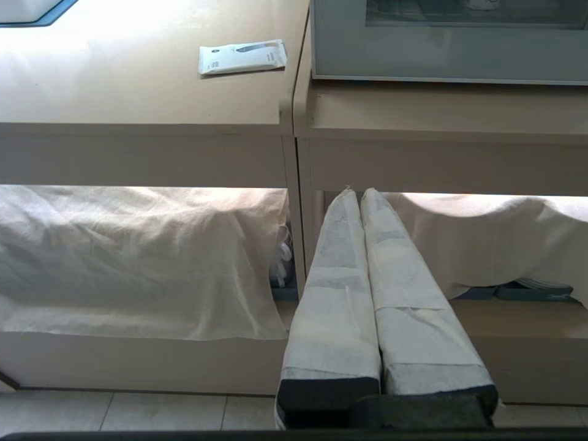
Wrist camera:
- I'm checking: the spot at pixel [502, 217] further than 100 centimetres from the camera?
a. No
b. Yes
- a
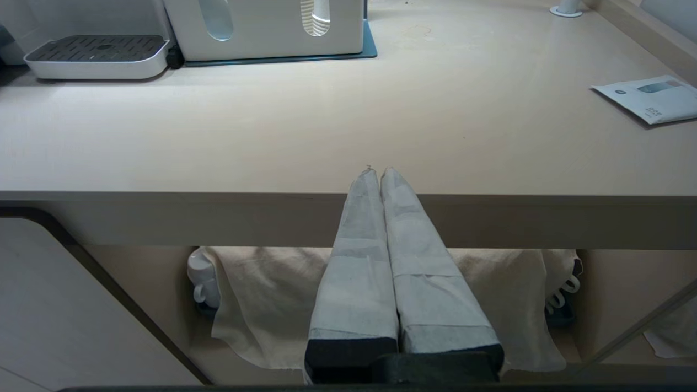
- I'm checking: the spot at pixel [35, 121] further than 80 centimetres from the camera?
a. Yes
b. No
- b
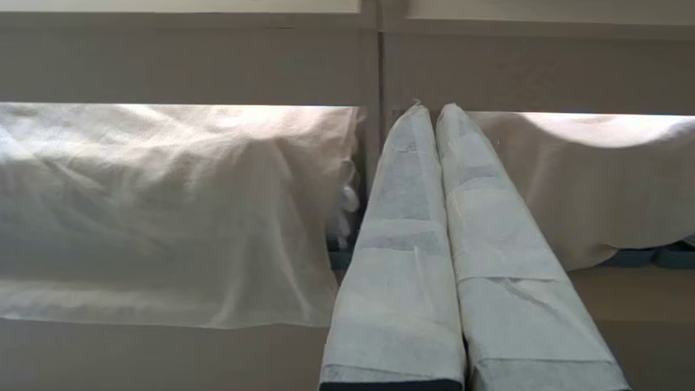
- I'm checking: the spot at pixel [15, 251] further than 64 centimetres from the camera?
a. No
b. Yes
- b
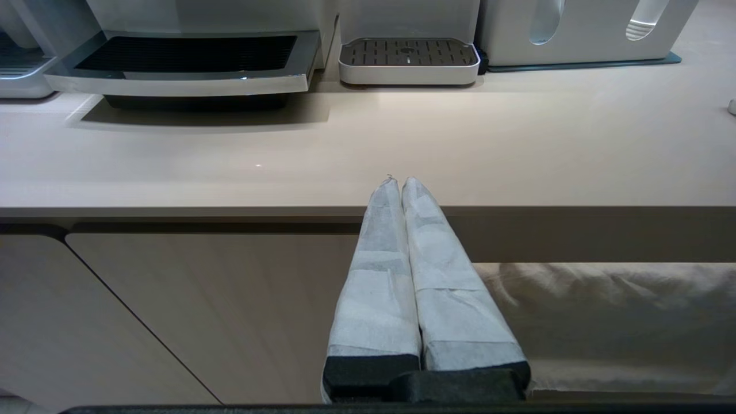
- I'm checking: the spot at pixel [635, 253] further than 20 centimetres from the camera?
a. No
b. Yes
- b
